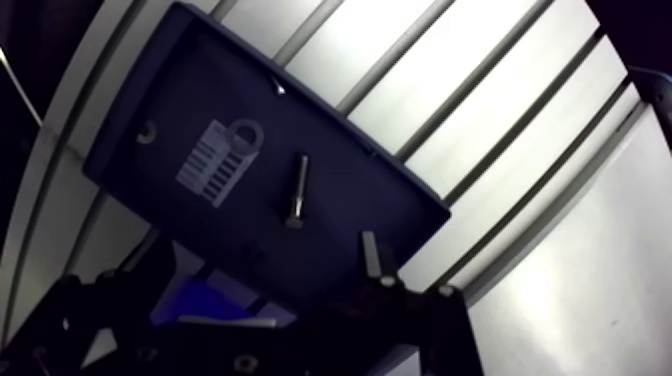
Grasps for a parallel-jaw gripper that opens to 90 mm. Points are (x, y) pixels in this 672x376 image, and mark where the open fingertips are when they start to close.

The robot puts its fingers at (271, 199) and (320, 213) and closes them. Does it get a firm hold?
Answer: Yes

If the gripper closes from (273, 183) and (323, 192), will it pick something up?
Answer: Yes

